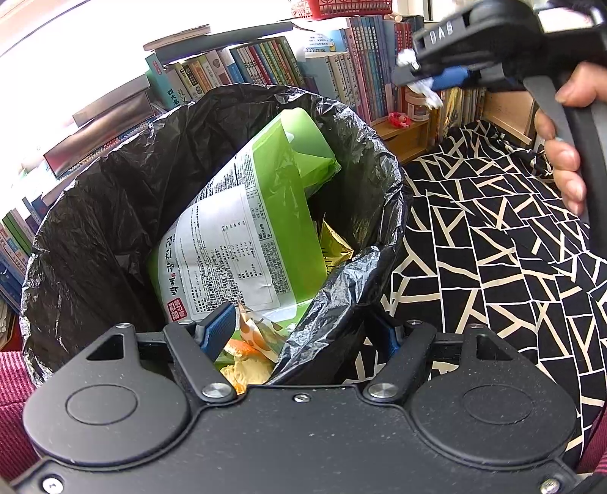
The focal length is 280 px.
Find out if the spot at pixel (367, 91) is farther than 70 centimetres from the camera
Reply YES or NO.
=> NO
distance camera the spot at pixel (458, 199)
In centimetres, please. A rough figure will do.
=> about 48 centimetres
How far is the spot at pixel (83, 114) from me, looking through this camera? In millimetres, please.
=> about 226 millimetres
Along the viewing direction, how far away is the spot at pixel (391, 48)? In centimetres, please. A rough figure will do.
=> about 46 centimetres
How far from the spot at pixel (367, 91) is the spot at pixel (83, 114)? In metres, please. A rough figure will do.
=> about 0.47 metres
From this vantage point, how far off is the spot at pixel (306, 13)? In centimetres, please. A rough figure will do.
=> about 40 centimetres
